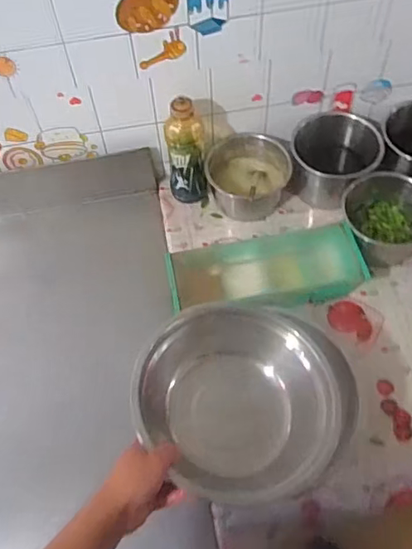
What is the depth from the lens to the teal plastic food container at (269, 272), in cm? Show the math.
Opposite edges: (171, 290), (362, 257)
Real span across the view ≈ 31.8 cm
Span in the image = √((362 − 171)² + (290 − 257)²) = 194 px
Focal length ≈ 530 px
Depth = focal length × real span / span in the image = 530 × 31.8 / 194 = 86.9 cm
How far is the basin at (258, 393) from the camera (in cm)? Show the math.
Opposite edges: (131, 404), (359, 404)
Real span across the view ≈ 27.9 cm
Span in the image = 359 − 131 = 228 px
Depth = focal length × real span / span in the image = 530 × 27.9 / 228 = 64.9 cm
